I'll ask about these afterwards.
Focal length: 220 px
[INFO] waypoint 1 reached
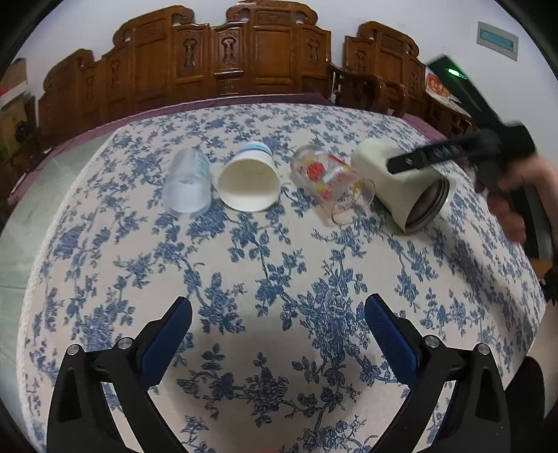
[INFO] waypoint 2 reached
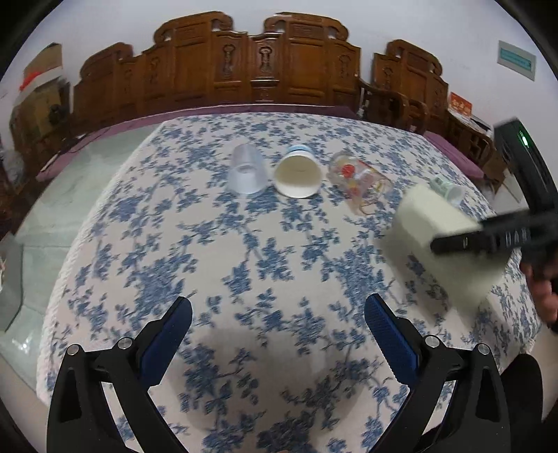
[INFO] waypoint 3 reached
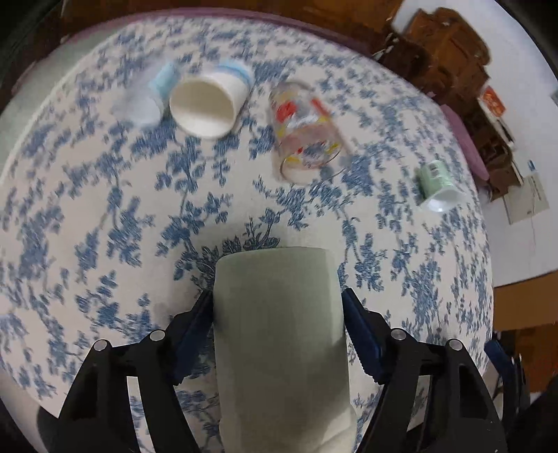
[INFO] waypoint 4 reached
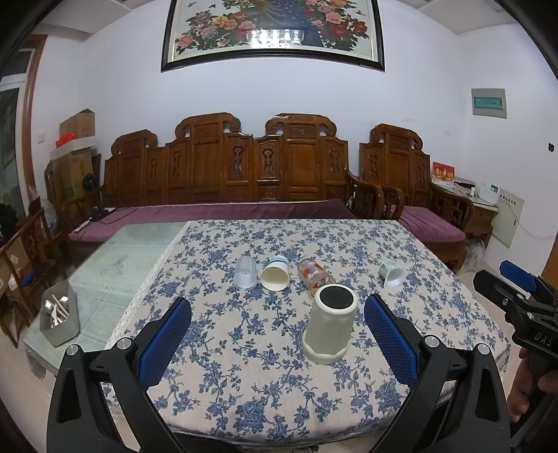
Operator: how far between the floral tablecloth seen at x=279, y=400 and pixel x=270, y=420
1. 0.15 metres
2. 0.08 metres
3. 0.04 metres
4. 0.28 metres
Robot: 3
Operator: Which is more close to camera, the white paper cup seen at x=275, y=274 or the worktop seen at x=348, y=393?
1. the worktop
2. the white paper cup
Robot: 1
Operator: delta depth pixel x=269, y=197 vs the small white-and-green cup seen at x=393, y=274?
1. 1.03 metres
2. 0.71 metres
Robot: 1
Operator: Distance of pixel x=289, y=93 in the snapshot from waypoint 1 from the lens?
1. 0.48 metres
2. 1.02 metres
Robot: 2
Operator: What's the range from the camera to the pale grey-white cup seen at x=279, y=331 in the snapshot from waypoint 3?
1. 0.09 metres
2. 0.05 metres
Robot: 1
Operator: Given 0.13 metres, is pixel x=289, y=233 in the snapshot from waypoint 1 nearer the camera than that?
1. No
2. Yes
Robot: 1
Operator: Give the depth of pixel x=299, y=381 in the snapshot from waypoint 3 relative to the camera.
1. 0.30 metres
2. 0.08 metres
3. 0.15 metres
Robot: 2
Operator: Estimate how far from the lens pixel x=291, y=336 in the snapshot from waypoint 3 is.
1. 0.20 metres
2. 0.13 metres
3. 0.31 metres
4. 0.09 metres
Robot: 4
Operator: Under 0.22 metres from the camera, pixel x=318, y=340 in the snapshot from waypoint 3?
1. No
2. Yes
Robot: 2
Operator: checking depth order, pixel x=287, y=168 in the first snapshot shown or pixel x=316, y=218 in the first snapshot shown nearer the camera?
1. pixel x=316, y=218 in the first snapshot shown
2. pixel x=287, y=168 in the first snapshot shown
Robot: 1
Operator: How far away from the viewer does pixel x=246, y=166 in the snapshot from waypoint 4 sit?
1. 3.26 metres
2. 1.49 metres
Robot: 2
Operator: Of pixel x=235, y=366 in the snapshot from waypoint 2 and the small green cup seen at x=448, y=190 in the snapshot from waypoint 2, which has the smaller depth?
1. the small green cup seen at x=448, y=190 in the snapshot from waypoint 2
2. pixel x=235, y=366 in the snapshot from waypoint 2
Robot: 2
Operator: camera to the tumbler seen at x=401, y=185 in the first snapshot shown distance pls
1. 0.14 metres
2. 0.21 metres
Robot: 2
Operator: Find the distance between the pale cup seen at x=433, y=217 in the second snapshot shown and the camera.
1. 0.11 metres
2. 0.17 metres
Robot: 2
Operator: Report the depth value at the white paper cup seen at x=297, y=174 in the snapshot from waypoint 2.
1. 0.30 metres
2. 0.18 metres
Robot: 1
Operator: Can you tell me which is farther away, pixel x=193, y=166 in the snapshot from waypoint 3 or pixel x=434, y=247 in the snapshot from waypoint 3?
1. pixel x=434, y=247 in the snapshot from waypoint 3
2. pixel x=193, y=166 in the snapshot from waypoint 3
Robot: 1
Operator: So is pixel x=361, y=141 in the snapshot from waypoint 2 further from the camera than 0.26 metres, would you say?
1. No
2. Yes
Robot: 2
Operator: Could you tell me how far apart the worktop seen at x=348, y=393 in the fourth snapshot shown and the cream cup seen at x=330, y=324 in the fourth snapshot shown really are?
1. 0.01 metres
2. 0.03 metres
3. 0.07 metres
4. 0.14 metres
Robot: 4
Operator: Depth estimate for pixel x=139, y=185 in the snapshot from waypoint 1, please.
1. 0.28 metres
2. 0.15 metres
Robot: 1
